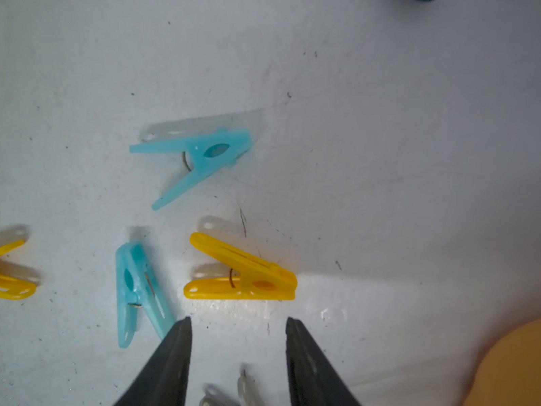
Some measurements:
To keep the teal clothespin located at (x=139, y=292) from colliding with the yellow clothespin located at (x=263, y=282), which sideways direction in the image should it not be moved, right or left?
right
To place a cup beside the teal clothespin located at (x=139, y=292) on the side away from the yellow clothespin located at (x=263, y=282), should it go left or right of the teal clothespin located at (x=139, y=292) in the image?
left
